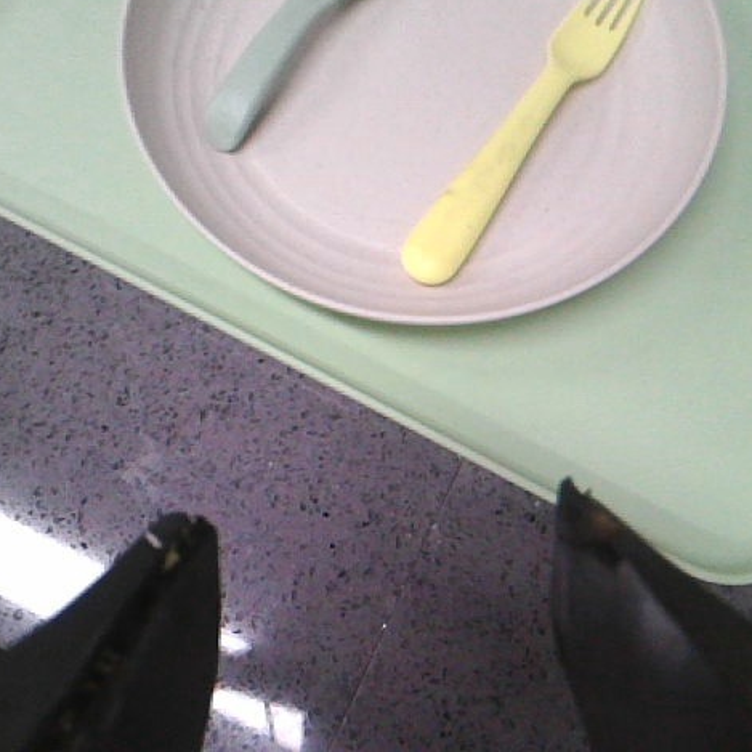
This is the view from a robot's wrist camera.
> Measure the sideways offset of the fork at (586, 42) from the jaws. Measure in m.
0.086 m to the right.
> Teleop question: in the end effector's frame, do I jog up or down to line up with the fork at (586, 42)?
Up.
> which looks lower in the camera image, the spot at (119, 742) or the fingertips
The spot at (119, 742).
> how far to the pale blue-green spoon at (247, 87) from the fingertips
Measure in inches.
9.0 in.
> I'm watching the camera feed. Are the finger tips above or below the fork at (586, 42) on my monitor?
Below.
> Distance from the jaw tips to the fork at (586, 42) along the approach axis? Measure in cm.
25.4 cm.
